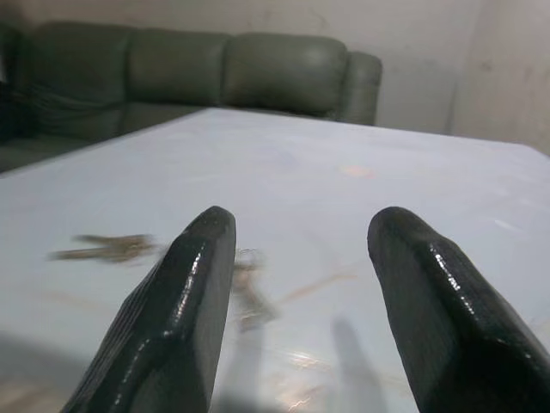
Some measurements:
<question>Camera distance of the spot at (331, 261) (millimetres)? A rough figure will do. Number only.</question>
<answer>265</answer>
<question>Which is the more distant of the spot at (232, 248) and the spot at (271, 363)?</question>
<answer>spot at (271, 363)</answer>
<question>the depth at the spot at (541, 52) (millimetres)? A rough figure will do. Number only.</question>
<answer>959</answer>
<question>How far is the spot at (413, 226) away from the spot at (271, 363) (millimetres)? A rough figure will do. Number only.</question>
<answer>121</answer>
